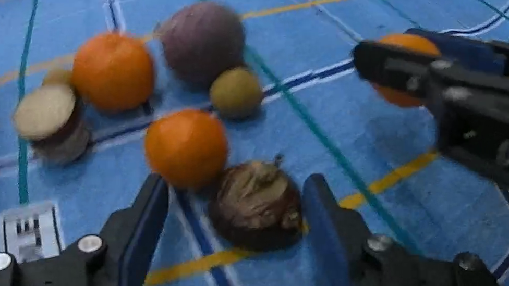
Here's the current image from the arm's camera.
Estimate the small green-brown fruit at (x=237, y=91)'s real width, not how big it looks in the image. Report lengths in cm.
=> 2.7 cm
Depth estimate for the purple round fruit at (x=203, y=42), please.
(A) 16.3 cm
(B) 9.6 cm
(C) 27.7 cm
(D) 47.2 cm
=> (A) 16.3 cm
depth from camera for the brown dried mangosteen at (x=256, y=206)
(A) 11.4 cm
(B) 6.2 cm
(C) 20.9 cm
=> (A) 11.4 cm
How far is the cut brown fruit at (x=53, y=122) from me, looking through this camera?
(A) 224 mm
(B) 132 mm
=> (B) 132 mm
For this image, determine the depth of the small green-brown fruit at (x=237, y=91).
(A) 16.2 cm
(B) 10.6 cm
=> (A) 16.2 cm
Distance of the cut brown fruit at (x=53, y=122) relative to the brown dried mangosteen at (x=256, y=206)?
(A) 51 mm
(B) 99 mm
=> (B) 99 mm
